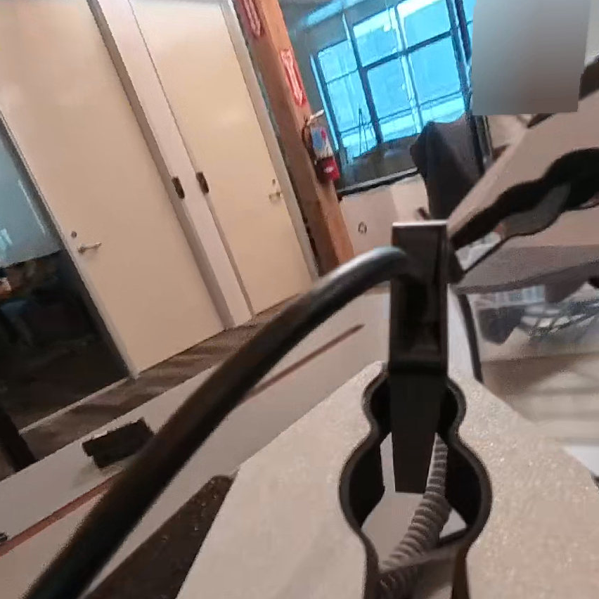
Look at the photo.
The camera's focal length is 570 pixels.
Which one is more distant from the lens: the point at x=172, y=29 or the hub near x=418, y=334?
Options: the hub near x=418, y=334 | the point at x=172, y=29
the point at x=172, y=29
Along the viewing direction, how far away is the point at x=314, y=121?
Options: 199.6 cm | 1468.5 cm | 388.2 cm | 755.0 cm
388.2 cm
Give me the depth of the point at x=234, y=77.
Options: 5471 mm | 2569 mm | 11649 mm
5471 mm
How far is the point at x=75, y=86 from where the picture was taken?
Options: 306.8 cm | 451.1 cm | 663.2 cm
451.1 cm
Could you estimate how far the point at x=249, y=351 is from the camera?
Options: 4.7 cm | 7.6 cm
7.6 cm
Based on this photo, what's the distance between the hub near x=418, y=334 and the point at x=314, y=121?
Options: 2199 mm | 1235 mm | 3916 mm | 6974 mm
3916 mm
